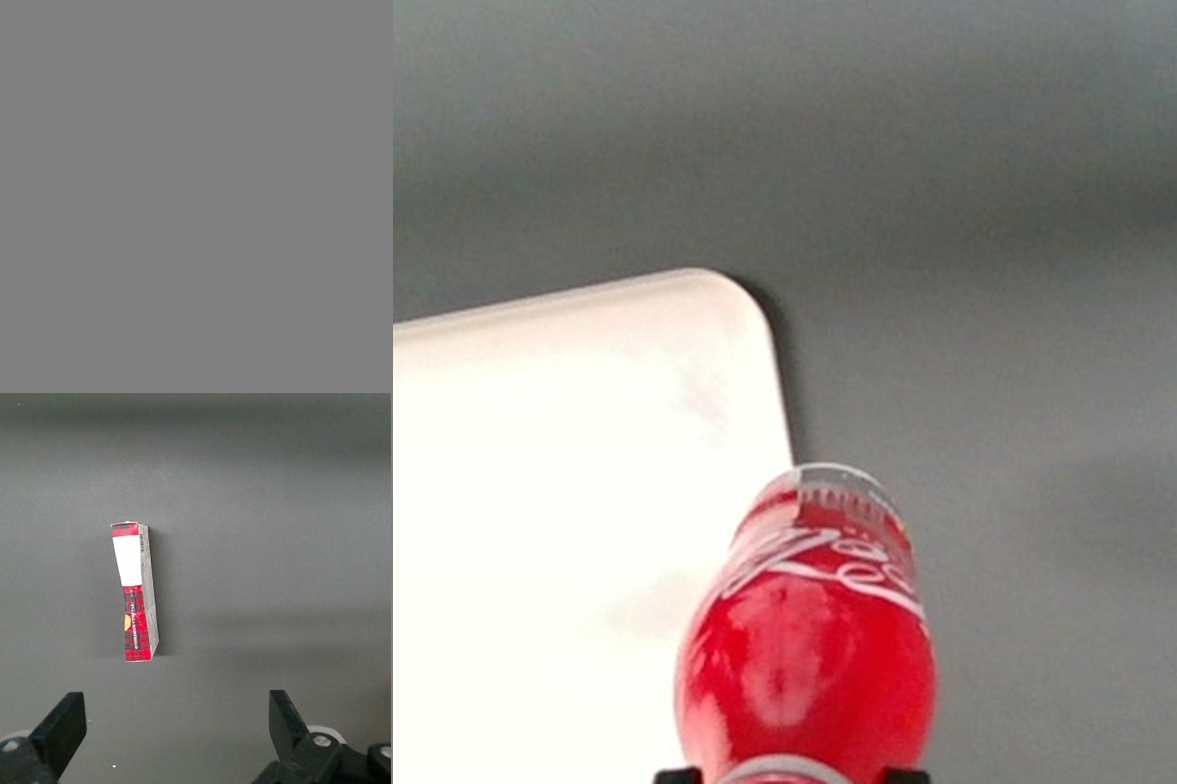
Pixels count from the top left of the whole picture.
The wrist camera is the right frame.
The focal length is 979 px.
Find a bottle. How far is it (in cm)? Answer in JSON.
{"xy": [796, 694], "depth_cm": 15.2}
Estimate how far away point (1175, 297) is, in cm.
43.6
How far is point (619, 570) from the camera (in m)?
0.47
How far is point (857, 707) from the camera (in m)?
0.15
